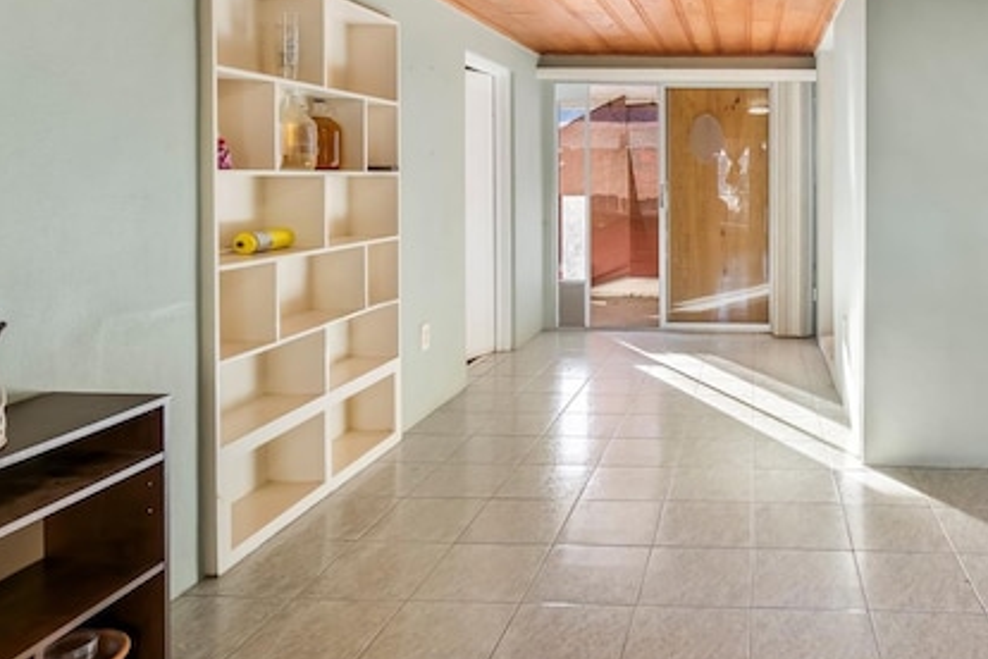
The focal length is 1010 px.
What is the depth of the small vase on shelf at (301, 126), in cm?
378.9
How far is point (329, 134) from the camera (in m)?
4.062
